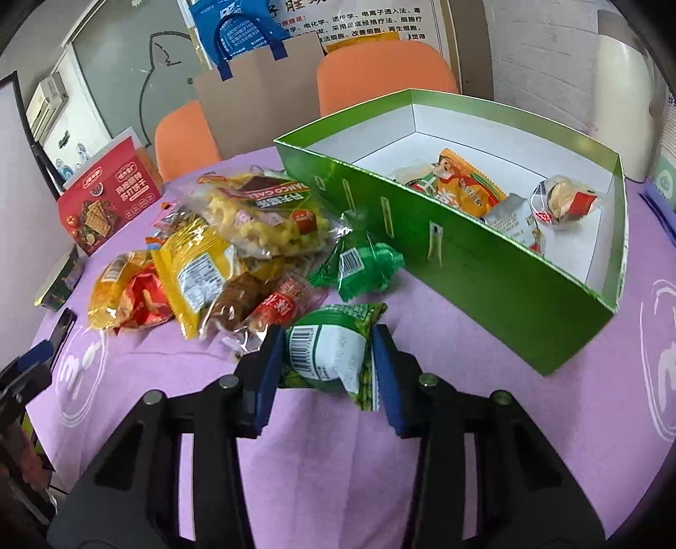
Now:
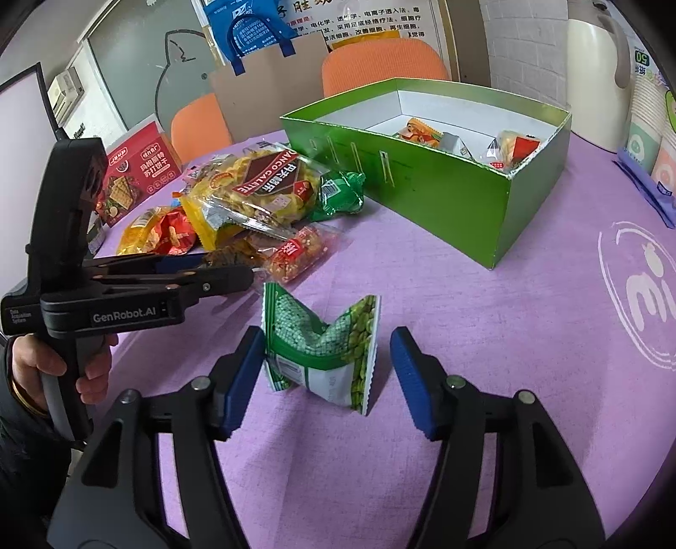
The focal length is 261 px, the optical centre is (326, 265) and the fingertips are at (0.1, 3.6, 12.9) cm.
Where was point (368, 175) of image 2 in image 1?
[398, 239]
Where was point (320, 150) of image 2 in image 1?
[328, 190]
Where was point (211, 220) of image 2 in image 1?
[189, 295]
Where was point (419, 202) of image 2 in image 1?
[472, 290]
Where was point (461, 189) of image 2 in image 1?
[542, 297]
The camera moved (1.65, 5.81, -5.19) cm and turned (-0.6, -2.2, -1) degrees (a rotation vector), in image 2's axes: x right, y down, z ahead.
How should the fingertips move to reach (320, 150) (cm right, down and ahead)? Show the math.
Same point in image 1: (328, 190)
Lens distortion: too large to triangulate
Depth by eye ≈ 24.5 cm
Right of the camera ≈ -0.6 cm
Down from the camera ≈ -11.7 cm
From the fingertips = (right, down, depth) - fingertips = (-0.6, -11.7, 24.5) - (0.1, 3.6, 12.9) = (-0.7, -15.3, 11.6) cm
If I closed now, would that point be between the fingertips? no
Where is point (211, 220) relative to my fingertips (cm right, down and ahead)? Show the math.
Same point in image 1: (189, 295)
Lens distortion: too large to triangulate
Depth by eye ≈ 21.9 cm
Right of the camera ≈ -10.5 cm
Down from the camera ≈ -4.1 cm
From the fingertips = (right, down, depth) - fingertips = (-10.5, -4.1, 21.9) - (0.1, 3.6, 12.9) = (-10.6, -7.7, 9.0) cm
If I closed now, would that point be between the fingertips? no
